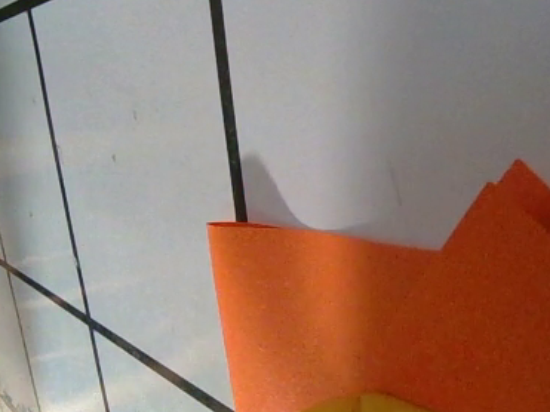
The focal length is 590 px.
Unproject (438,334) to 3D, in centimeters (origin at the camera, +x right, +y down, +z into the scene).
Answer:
(2.2, 1.7, 7.5)

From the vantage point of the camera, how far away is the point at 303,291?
98 mm

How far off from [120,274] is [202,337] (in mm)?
43

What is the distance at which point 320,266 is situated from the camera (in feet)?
0.303

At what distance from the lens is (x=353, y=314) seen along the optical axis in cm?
8.9

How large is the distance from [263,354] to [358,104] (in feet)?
0.178

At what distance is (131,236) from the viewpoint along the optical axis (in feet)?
0.511

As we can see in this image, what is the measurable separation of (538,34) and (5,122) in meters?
0.210

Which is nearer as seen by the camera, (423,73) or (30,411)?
(423,73)

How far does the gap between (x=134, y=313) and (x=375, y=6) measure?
119mm

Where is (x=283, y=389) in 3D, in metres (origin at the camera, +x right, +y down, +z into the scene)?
(0.002, 0.034, 0.108)

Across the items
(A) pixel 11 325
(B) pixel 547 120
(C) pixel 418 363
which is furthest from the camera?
(A) pixel 11 325

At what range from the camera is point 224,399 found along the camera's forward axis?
5.29 inches

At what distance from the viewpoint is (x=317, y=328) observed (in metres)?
0.096

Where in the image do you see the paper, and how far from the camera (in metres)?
[438, 317], 0.075 metres

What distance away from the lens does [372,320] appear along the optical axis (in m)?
0.086

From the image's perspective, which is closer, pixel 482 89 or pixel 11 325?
pixel 482 89

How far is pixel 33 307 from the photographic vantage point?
0.850 feet
